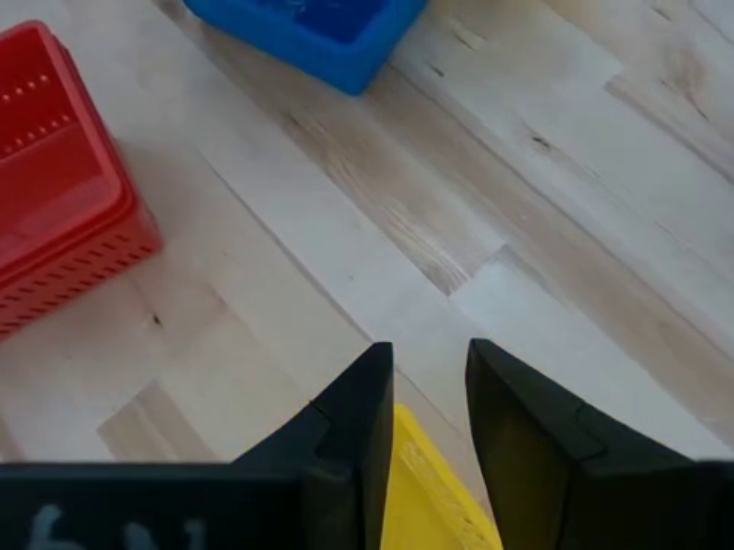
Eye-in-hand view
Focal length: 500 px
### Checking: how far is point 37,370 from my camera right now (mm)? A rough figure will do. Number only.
271

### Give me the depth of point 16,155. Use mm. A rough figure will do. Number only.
300

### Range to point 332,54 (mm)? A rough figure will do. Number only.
263

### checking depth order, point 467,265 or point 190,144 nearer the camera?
point 467,265

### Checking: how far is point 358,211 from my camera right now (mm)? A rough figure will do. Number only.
280

